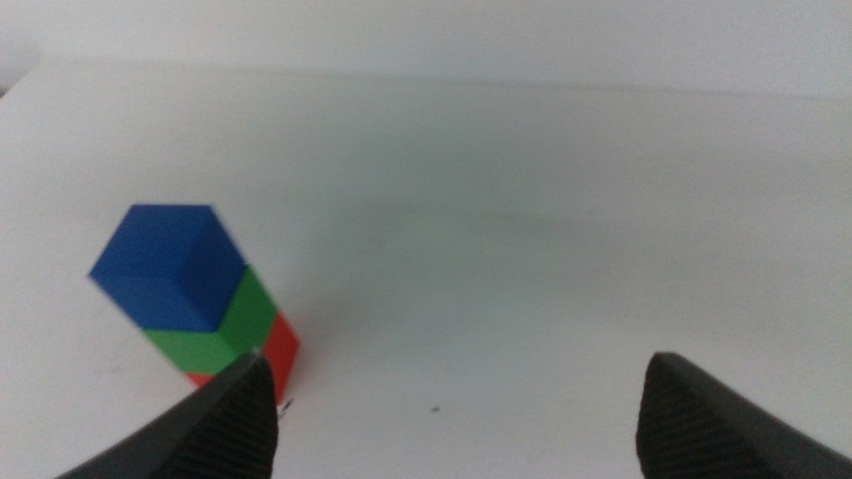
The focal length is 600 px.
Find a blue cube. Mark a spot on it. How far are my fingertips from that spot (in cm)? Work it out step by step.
Where the fingertips would meet: pixel (454, 404), depth: about 11.9 cm
Blue cube: pixel (169, 266), depth: about 29.9 cm
Forward = object depth - fingertip depth = 29.9 - 11.9 = 18.0 cm
Right of the fingertips: about -13.0 cm
Down from the fingertips: about -2.0 cm
Distance = sqrt(forward^2 + right^2 + down^2) = sqrt(18.0^2 + (-13.0)^2 + (-2.0)^2) = 22.3 cm
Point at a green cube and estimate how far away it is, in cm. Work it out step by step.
Pixel: (200, 351)
Edge pixels: (171, 358), (268, 298)
Span in the image = sqrt((268 - 171)^2 + (358 - 298)^2) = 114 px
Physical span: about 6.7 cm
Distance from the camera = focal length * physical span / span in the image = 600 * 6.7 / 114 = 35.3 cm
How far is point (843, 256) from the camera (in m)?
0.416
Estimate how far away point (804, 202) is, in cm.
45.1
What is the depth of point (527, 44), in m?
0.556
